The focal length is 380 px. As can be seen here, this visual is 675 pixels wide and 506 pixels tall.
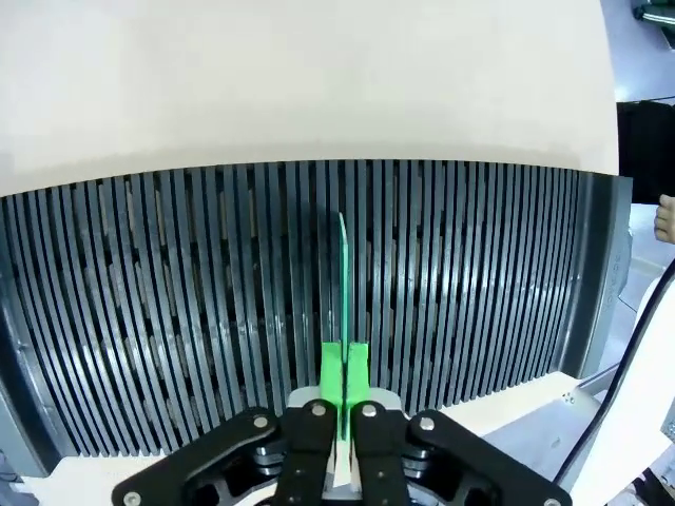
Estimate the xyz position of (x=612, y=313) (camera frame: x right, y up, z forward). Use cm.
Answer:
(24.0, -4.4, 26.7)

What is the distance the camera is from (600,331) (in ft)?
0.89

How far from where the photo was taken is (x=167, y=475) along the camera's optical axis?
0.246 feet

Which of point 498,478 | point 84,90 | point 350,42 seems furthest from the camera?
point 350,42

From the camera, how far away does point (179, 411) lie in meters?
0.20

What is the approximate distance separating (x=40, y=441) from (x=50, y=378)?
0.151 ft

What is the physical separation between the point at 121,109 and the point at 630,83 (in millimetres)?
2138

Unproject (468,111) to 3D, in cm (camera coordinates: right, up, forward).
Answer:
(8.8, 10.3, 23.1)

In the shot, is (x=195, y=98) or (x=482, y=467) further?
(x=195, y=98)

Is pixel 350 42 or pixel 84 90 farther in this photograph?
pixel 350 42

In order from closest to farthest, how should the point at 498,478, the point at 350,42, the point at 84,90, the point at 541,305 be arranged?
the point at 498,478
the point at 84,90
the point at 350,42
the point at 541,305

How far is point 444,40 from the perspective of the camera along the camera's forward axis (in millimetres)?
213

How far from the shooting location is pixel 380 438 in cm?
9.2

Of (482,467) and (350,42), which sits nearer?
(482,467)

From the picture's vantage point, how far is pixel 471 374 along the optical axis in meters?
0.26

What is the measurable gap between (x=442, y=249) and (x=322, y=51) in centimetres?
14.1

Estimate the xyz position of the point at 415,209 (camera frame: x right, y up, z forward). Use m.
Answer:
(0.044, 0.031, 0.213)

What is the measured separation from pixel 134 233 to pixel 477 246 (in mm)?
203

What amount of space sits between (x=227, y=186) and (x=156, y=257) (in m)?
0.05

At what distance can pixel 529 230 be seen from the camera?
0.24 metres

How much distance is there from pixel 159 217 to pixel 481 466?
0.18 meters

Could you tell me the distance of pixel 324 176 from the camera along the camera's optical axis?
0.632 feet

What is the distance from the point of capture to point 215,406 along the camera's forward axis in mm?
210
